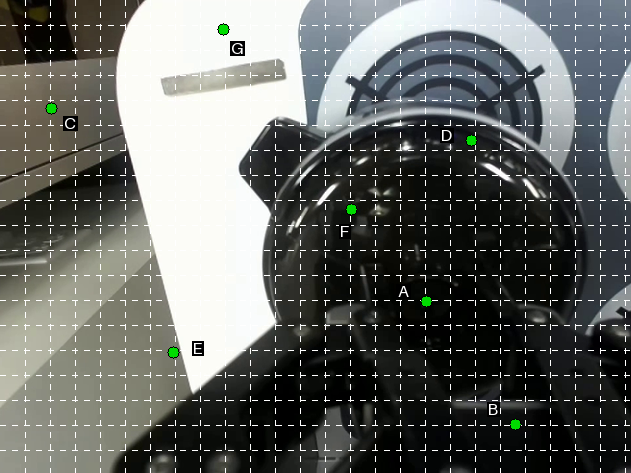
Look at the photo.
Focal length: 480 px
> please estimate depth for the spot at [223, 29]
214 millimetres
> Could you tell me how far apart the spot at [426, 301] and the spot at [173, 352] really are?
602 millimetres
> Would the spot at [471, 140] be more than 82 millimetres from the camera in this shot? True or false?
true
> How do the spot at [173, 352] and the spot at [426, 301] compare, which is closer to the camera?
the spot at [426, 301]
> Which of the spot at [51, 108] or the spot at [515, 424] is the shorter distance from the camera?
the spot at [515, 424]
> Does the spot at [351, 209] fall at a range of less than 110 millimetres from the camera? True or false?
false
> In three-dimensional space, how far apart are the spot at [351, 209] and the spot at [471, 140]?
46 millimetres
